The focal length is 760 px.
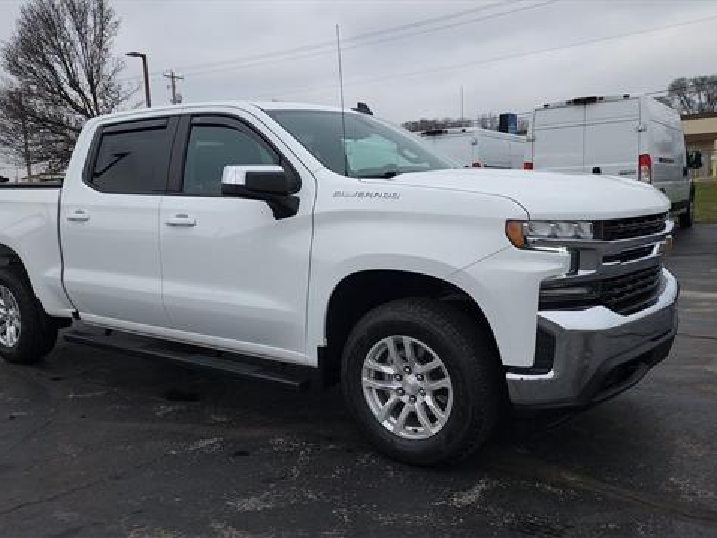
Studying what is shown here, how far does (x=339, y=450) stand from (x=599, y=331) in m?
1.62

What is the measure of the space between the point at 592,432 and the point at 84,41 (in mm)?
39618

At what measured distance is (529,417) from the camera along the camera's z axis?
4496 millimetres

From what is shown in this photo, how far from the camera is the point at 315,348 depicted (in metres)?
4.17

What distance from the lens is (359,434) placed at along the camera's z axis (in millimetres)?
4469

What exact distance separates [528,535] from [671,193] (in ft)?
40.6

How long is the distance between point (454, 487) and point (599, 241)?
1.37 metres

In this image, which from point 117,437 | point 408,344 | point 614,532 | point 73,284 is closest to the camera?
point 614,532

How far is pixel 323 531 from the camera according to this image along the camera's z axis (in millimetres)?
3314

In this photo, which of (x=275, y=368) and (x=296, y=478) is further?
(x=275, y=368)

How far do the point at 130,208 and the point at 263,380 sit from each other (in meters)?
1.58

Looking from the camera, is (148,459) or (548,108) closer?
(148,459)

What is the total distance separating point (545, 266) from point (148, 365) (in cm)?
398

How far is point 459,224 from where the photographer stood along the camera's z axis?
3576 mm

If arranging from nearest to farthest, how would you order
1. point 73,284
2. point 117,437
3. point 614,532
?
point 614,532 < point 117,437 < point 73,284

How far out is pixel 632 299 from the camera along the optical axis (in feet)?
12.6

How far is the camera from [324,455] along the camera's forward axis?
418 centimetres

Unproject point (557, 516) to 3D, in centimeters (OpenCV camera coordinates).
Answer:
(88, 109, 336)

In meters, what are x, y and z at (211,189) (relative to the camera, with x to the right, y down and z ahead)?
(-0.91, -0.49, 4.69)

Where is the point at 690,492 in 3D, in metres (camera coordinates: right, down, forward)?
(1.55, 1.04, 3.55)

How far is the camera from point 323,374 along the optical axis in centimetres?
426

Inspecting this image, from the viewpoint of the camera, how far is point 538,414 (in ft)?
13.7
